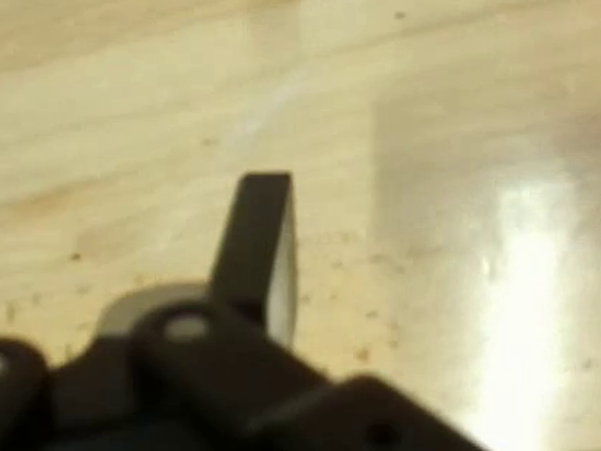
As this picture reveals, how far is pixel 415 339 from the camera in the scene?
7.72 inches

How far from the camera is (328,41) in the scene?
0.546ft

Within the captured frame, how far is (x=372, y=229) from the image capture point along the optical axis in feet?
0.60

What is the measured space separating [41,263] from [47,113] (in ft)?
0.10

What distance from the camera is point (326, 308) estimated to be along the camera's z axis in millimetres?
195

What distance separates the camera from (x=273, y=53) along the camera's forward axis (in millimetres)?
169

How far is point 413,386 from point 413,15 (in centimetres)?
7.5

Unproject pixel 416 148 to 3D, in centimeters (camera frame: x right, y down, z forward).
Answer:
(1.9, -1.3, 17.4)

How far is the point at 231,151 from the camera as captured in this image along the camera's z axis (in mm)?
180

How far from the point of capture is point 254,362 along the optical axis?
0.11 m

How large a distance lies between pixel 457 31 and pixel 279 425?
88 mm

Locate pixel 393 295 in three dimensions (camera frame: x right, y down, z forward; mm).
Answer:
(17, 12, 191)

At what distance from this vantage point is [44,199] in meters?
0.19

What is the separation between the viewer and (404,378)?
0.20m

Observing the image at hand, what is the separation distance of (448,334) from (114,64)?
7.5 centimetres

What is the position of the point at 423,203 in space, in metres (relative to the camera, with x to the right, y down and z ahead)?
(0.021, -0.004, 0.180)

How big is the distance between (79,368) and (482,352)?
3.79 inches
